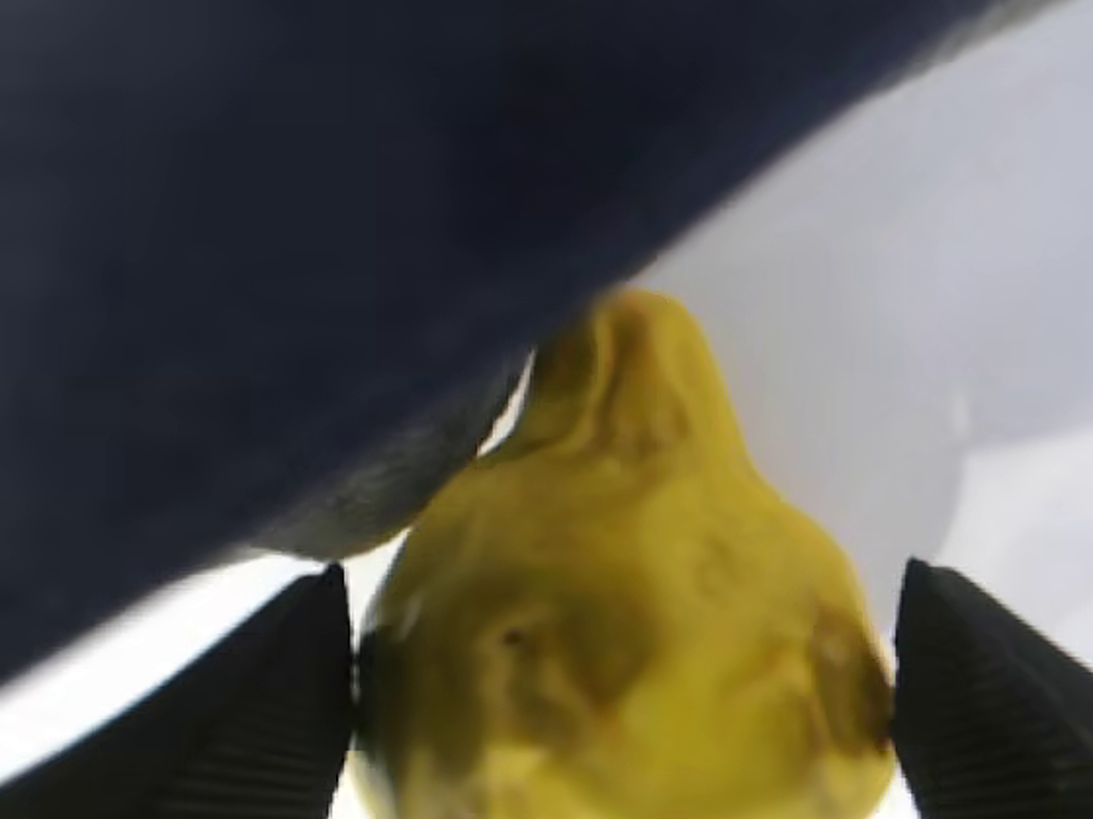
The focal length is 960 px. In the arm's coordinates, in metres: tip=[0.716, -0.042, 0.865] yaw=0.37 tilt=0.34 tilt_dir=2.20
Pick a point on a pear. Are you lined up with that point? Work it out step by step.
Pear: at (626, 743)
Spot straight below the gripper: (620, 634)
Error right in the picture ≈ 0.002 m
Error up in the picture ≈ -0.007 m
Picture right, in the arm's axes = (cos(yaw), sin(yaw)) = (cos(0.37), sin(0.37)) = (0.932, 0.362)
Picture up, in the arm's axes = (-sin(yaw), cos(yaw)) = (-0.362, 0.932)
Move = error right × picture right + error up × picture up = 0.002 × (0.932, 0.362) + (-0.007) × (-0.362, 0.932) = (0.004, -0.006) m
New position = tip + move = (0.716, -0.042) + (0.004, -0.006) = (0.720, -0.048) m
Distance to move = √(0.004² + (-0.006)²) = 0.007 m
Lined up (within 0.02 m)? 0.007 < 0.02, so yes
